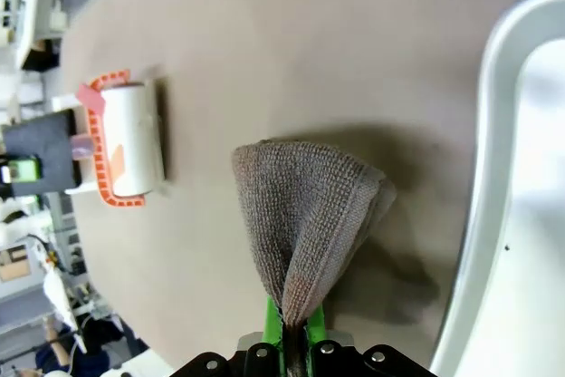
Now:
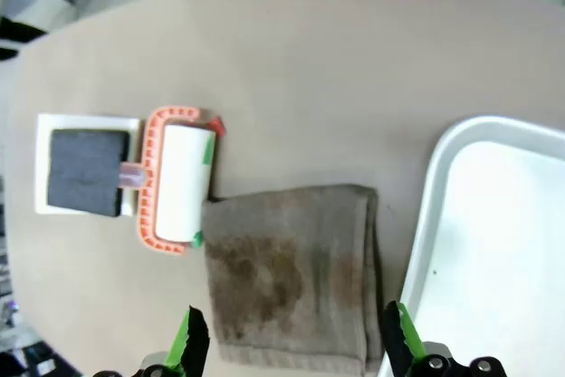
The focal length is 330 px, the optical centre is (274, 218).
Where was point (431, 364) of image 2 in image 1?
on the gripper
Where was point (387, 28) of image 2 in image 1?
out of view
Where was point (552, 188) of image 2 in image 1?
out of view
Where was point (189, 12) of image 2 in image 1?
out of view
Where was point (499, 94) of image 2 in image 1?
out of view
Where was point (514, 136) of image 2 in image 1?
out of view
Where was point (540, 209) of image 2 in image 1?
out of view
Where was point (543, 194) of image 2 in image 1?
out of view
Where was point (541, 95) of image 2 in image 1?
out of view
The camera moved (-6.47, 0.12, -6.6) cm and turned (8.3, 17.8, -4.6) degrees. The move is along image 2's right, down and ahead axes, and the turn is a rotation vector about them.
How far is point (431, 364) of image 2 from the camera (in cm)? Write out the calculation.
Match in image 1: it moves with the camera, so can't triangulate
Depth by eye ≈ 8.5 cm
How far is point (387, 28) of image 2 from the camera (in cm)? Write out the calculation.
Match in image 1: out of view, so can't triangulate
Depth by eye ≈ 22.1 cm
